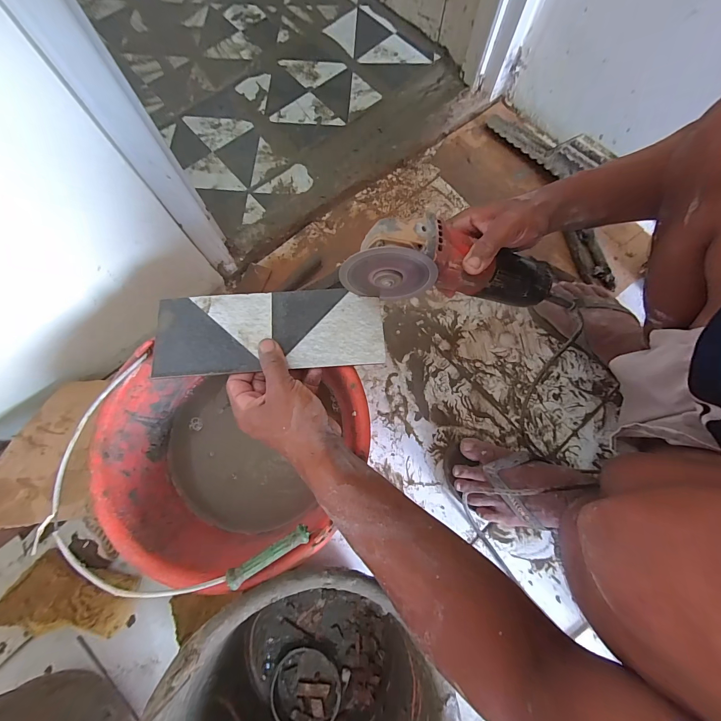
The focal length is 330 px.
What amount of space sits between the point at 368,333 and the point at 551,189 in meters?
0.254

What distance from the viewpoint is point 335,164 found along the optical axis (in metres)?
0.669

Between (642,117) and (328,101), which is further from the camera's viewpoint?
(328,101)

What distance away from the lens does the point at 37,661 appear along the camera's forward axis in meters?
0.446

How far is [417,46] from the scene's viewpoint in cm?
74.9

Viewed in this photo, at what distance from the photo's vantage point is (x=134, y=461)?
37.3 cm

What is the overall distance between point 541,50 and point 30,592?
3.811ft

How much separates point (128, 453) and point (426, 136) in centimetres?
75.1

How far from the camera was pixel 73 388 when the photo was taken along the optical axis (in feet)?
1.537

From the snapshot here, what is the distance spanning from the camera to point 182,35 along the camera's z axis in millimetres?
761

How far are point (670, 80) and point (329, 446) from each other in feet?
2.521

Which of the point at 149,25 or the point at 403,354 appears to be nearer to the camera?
the point at 403,354

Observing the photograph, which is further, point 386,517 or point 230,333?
point 230,333

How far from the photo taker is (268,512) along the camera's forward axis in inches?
15.94

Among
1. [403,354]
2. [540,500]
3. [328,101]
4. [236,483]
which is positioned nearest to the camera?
[236,483]

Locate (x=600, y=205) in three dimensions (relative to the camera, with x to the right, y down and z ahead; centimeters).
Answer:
(25.8, -16.6, 35.7)

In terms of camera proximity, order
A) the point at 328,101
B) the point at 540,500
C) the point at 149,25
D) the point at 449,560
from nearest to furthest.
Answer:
the point at 449,560, the point at 540,500, the point at 328,101, the point at 149,25

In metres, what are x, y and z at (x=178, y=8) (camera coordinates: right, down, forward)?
(-0.430, -0.832, 0.787)

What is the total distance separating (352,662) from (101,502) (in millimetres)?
384

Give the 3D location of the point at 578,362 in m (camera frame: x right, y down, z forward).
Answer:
(0.375, 0.004, 0.571)

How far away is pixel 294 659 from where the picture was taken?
0.452m

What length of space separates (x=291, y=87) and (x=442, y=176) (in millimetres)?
387

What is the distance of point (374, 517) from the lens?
26.8cm
